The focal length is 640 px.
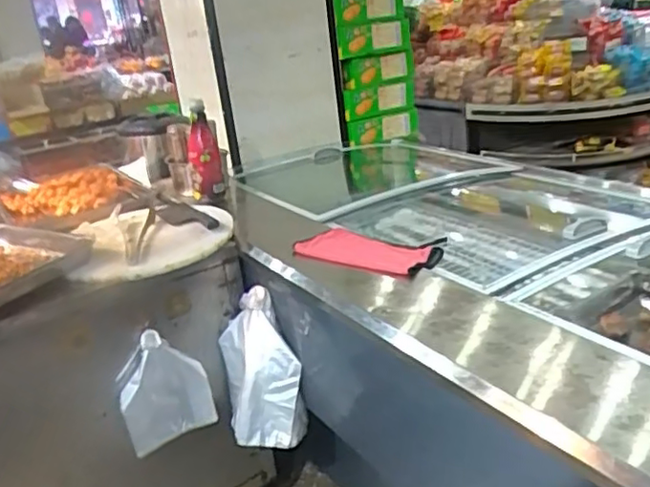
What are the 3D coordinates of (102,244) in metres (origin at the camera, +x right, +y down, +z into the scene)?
(-0.544, 0.004, 1.561)

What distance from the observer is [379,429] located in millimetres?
1393

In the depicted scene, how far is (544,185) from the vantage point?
1.914 meters

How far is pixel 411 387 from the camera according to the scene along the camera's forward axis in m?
1.328

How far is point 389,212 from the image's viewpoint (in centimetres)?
228.9

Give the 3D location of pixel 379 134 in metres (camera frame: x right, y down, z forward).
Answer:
(0.201, -0.407, 2.375)

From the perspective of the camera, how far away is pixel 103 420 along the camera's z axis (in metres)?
1.447

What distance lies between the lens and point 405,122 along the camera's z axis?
7.695ft

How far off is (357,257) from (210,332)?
437 millimetres

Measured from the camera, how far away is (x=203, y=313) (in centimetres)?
152.2

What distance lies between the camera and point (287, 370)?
1.425 metres

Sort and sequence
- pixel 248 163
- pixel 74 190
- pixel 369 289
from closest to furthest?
pixel 369 289 → pixel 74 190 → pixel 248 163

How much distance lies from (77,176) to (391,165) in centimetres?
107.8

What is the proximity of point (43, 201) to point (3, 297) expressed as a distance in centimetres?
77.7

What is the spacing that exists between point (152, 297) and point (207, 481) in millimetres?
543

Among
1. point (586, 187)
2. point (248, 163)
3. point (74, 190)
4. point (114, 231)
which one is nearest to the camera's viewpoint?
point (114, 231)

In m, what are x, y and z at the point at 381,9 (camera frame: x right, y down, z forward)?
(0.208, -0.857, 2.326)

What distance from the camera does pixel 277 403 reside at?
1.427 meters

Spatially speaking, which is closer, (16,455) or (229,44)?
(16,455)

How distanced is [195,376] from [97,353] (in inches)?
8.76

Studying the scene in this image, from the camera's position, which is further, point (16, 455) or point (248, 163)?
point (248, 163)

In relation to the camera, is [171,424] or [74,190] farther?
[74,190]

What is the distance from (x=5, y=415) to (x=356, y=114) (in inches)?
61.40
